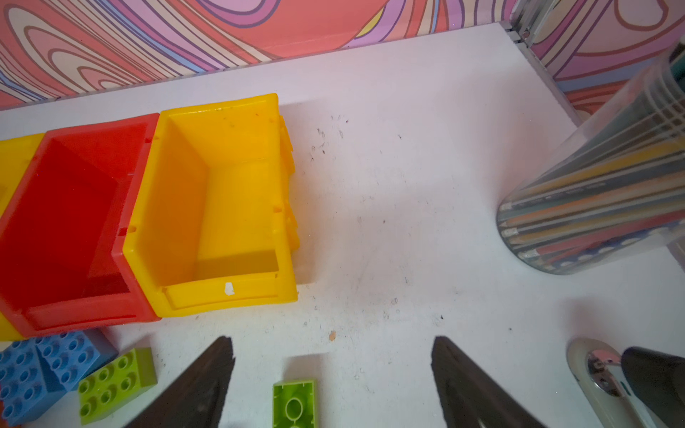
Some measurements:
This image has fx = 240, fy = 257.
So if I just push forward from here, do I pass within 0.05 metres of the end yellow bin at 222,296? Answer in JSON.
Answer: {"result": false}
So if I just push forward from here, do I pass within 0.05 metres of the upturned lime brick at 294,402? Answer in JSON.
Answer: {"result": false}
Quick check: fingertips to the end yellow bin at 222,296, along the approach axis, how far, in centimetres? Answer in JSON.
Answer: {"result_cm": 9.1}
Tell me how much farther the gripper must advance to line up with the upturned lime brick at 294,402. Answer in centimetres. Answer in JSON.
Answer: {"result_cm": 4.4}
